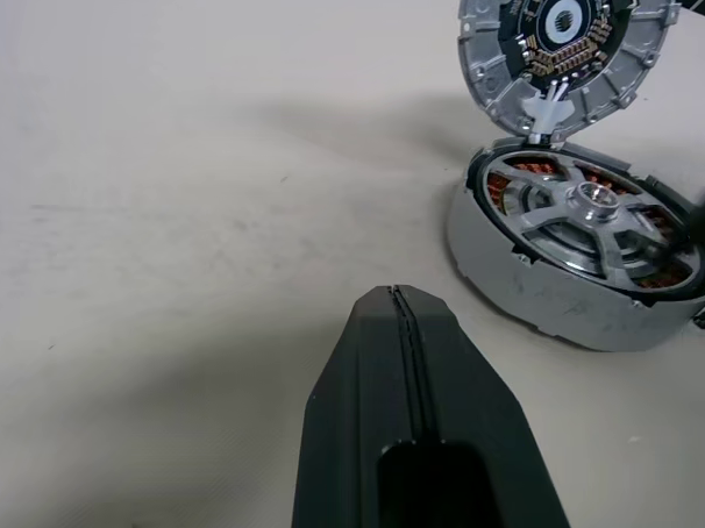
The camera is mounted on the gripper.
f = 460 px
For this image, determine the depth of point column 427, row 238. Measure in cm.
Maybe 18.9 cm.
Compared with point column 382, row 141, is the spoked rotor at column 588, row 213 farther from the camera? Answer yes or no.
No.
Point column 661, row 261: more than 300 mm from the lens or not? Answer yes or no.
No.
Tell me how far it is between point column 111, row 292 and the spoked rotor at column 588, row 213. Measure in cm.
16.4 cm or so.
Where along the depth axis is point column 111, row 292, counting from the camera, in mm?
The depth is 145 mm.
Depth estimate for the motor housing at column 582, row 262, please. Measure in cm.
It's 15.0 cm away.
